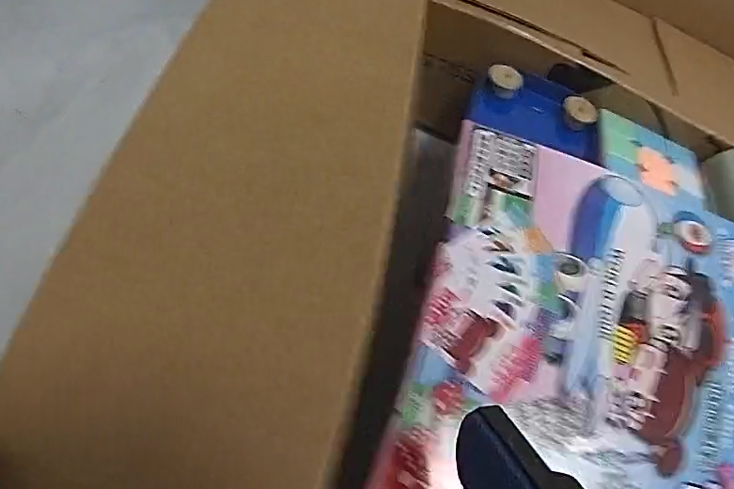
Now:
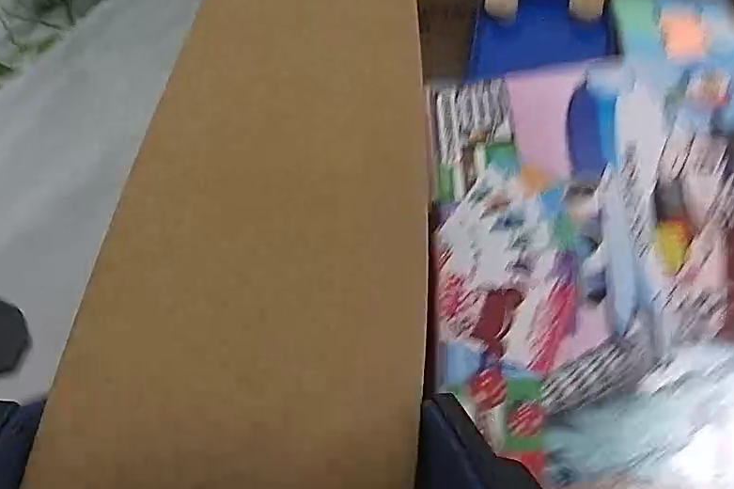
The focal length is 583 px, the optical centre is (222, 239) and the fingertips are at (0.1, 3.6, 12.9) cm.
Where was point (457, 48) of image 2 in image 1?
[442, 100]
